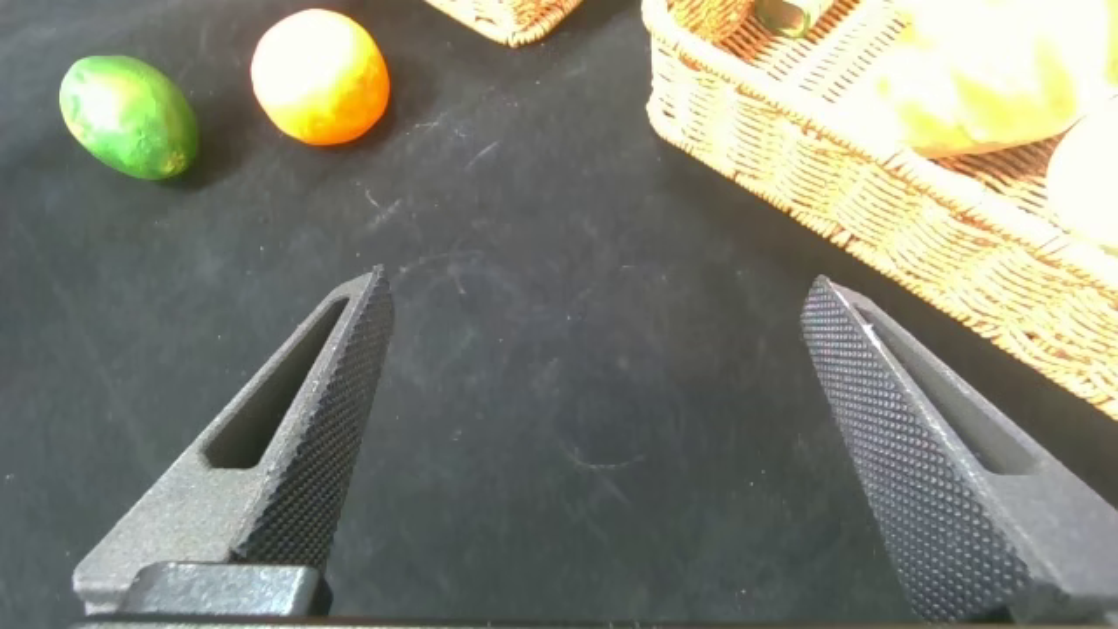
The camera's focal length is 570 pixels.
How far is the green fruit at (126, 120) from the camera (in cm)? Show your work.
Physical size ≈ 6.1 cm
Edges: (98, 158), (161, 74)
Size in the image = √((161 − 98)² + (158 − 74)²) = 105 px
Depth = focal length × physical size / size in the image = 570 × 6.1 / 105 = 33.1 cm
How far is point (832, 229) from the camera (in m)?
0.259
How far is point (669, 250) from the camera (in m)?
0.278
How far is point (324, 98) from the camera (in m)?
0.307
